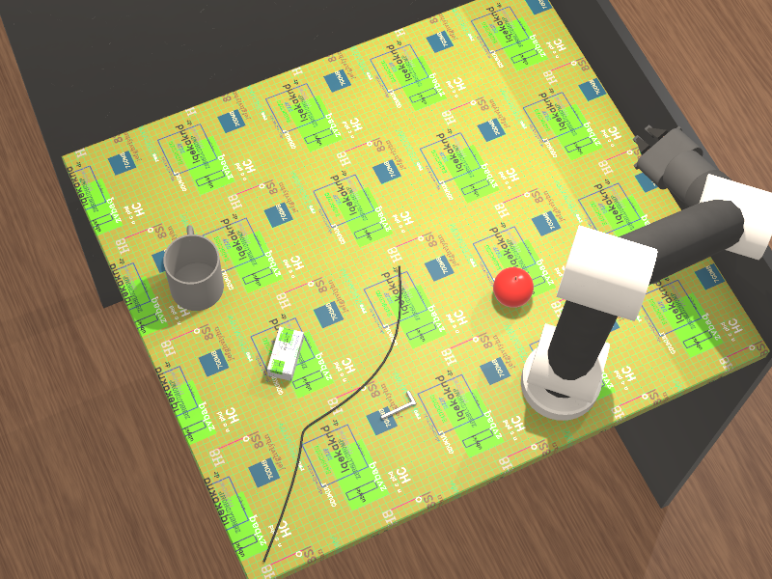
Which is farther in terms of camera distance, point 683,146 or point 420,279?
point 420,279

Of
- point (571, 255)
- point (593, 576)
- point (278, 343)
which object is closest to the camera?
point (571, 255)

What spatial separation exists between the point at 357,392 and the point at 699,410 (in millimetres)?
806

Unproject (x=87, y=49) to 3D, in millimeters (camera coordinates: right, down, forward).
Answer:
(-529, -425, 2535)

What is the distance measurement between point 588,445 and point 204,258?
1242 mm

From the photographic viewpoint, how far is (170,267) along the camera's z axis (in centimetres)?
240.4

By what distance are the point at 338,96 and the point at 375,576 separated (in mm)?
1132

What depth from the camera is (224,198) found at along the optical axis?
2519 mm

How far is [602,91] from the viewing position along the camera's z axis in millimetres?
2641

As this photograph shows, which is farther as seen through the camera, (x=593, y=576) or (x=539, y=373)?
(x=593, y=576)

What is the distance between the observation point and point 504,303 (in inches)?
95.23

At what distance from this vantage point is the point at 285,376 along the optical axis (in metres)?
2.37

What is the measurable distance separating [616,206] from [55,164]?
1.09 m

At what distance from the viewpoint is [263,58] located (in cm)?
280.9

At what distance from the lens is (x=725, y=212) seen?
205.4cm

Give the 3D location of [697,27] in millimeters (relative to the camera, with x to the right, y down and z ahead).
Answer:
(831, -699, 3822)

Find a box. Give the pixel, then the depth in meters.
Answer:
[285, 353], 2.366 meters

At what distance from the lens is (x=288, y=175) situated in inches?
100.13
